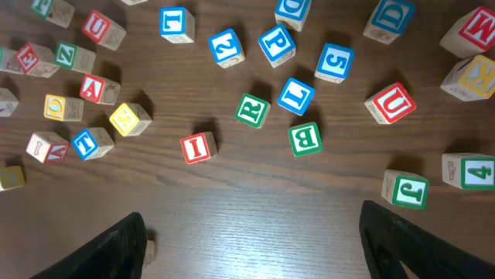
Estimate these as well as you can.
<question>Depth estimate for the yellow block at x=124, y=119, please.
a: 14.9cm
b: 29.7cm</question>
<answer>b</answer>
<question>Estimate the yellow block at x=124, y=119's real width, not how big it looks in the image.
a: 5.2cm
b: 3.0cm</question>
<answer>b</answer>
